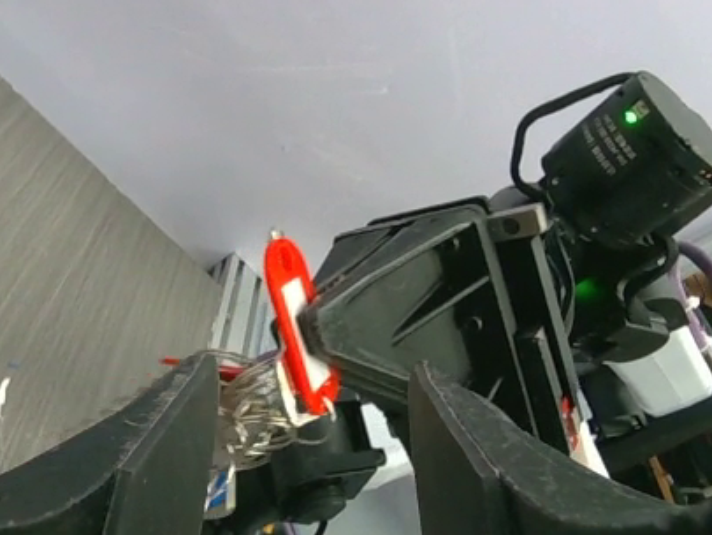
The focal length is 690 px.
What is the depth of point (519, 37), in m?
0.633
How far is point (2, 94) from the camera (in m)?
0.599
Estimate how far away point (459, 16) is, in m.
0.623
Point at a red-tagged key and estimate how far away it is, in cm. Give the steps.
Position in the image: (290, 287)
Edges: (276, 238), (323, 415)
Size in the image = √((323 − 276)² + (415 − 238)²) = 183 px
True size ≈ 4.8 cm
Depth = focal length × true size / size in the image = 690 × 4.8 / 183 = 18.1 cm
